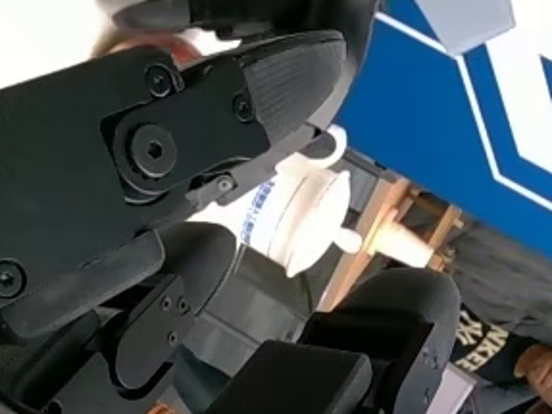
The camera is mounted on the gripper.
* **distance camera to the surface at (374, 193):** 1.447m
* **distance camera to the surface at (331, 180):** 0.573m
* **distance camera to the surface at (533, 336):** 1.643m
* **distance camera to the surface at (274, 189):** 0.569m
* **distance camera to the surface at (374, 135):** 1.291m
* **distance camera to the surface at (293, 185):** 0.567m
